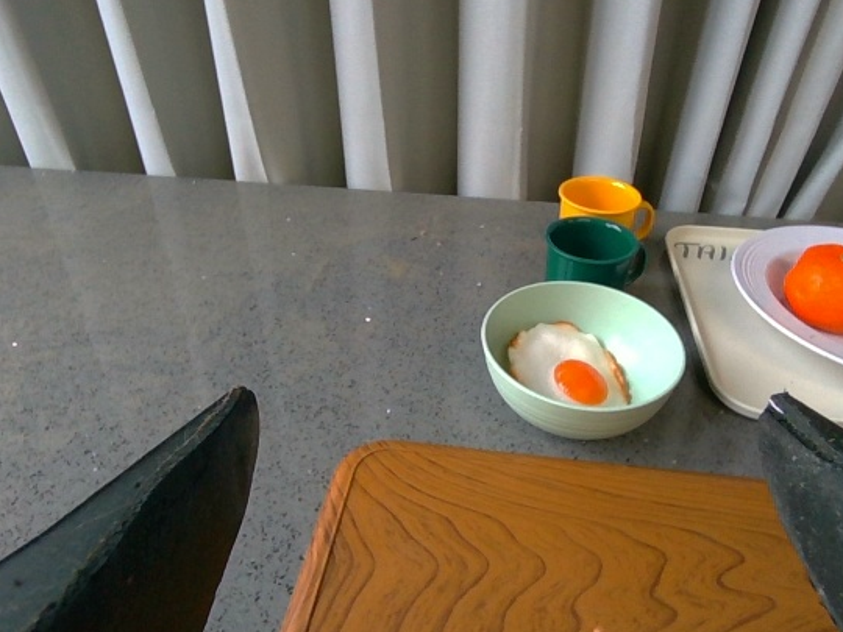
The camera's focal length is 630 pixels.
Laterally, the wooden board at (x=445, y=543) lies away from the gripper tips by 0.4 inches to the left.
From where the picture was taken, the wooden board at (x=445, y=543) is about 12.8 inches away.
